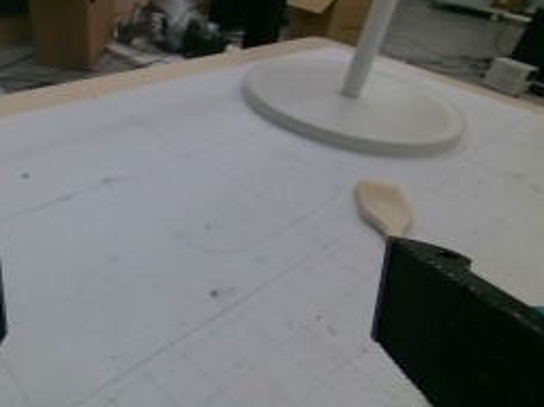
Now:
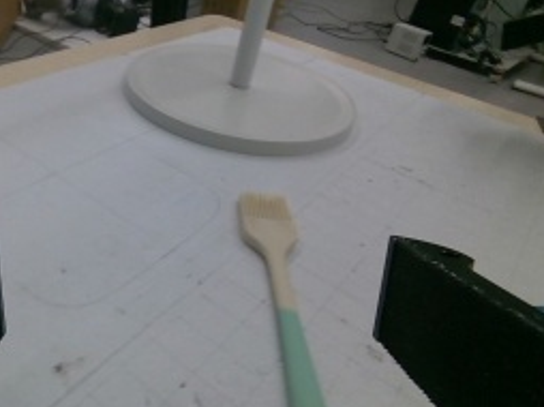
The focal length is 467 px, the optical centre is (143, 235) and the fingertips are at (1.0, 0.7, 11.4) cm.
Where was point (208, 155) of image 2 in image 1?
[325, 150]
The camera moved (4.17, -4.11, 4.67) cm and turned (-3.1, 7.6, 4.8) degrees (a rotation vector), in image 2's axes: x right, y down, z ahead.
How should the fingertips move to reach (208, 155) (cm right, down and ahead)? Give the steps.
In image 1: (325, 150)
Lens distortion: small
Corrected for the turn = (325, 150) rotated by (3.1, -7.6, -4.8) degrees = (250, 116)
Shift in x = 250 - 208 = 42 px
Pixels from centre = 250 - 143 = 107 px
Depth = (focal length * move right - pixels from centre * move ahead) / shift = (467 * 4.17 - 107 * 4.67) / 42 = (1947.39 - 499.69) / 42 = 1447.7 / 42 = 34.5 cm
Right of the camera = (x - centre x) * depth / focal length = (208 - 143) * 34.5 / 467 = 4.8 cm
Down from the camera = (y - centre y) * depth / focal length = (155 - 235) * 34.5 / 467 = -5.9 cm
Offset = (right, down, depth) - fingertips = (4.8, -5.9, 34.5) - (1.0, 0.7, 11.4) = (3.8, -6.6, 23.1) cm
Between the fingers? no
